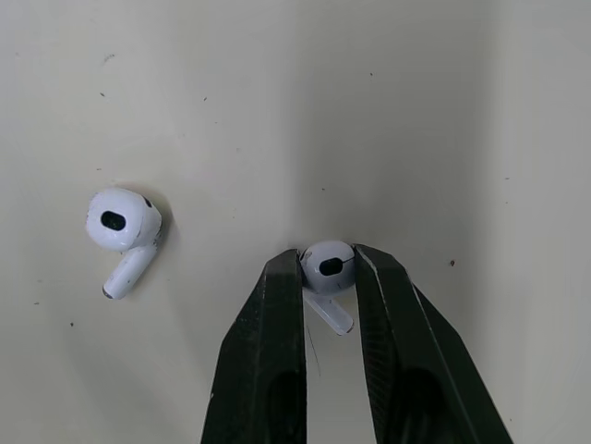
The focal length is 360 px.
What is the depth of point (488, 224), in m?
0.106
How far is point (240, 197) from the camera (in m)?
0.100
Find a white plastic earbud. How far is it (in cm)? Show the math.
Pixel: (327, 265)
Edge pixels: (327, 240), (327, 323)
Size in pixels = 323 − 240 = 83 px
Physical size ≈ 2.4 cm
Depth = focal length × physical size / size in pixels = 360 × 2.4 / 83 = 10.4 cm
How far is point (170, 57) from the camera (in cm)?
8.9
